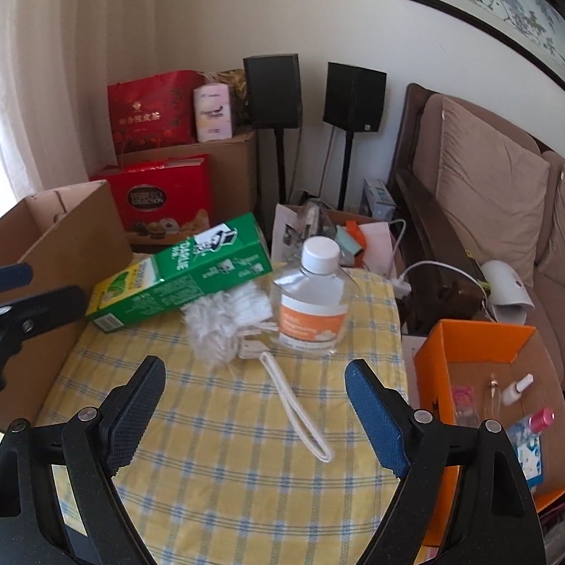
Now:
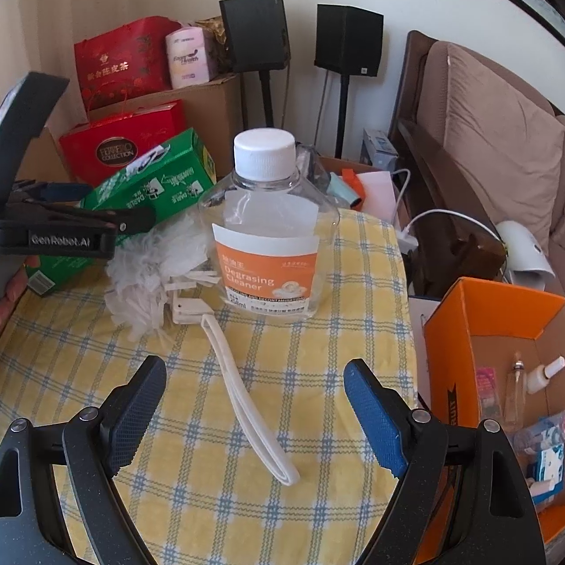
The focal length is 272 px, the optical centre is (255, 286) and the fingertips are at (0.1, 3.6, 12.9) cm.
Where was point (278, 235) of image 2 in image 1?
[323, 304]
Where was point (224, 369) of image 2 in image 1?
[280, 389]
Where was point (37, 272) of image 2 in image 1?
[108, 314]
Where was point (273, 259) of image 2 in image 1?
[319, 317]
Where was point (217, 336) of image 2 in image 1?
[274, 366]
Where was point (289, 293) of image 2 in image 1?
[324, 337]
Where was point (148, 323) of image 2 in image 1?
[223, 359]
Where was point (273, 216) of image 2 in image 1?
[320, 291]
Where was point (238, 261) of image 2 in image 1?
[295, 318]
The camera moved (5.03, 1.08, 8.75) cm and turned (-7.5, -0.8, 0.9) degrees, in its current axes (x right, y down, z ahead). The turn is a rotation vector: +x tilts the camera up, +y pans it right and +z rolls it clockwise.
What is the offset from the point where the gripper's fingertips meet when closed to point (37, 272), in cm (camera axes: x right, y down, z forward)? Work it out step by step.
Same point in image 1: (108, 314)
Lens distortion: too large to triangulate
Depth by eye: about 20.6 cm
Right of the camera: about -21.7 cm
Down from the camera: about -1.4 cm
Offset = (right, down, depth) - fingertips = (-21.7, -1.4, 20.6) - (0.1, 3.6, 12.9) = (-21.8, -5.0, 7.7) cm
Would the fingertips close on that exact spot? no
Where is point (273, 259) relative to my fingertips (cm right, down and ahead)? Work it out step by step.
Same point in image 1: (319, 317)
Lens distortion: small
Without the rotation = (319, 317) rotated by (7.5, 0.8, -0.9) degrees = (323, 280)
Parallax in x = 323 - 273 = 50 px
Pixels from centre = 323 - 255 = 68 px
Depth = (focal length * move right - pixels from centre * move ahead) / parallax = (272 * 5.03 - 68 * 8.75) / 50 = (1368.16 - 595) / 50 = 773.16 / 50 = 15.5 cm
Right of the camera = (x - centre x) * depth / focal length = (273 - 255) * 15.5 / 272 = 1.0 cm
Down from the camera = (y - centre y) * depth / focal length = (259 - 286) * 15.5 / 272 = -1.5 cm
Offset = (right, down, depth) - fingertips = (1.0, -1.5, 15.5) - (0.1, 3.6, 12.9) = (0.9, -5.1, 2.6) cm
Would the fingertips close on that exact spot? no
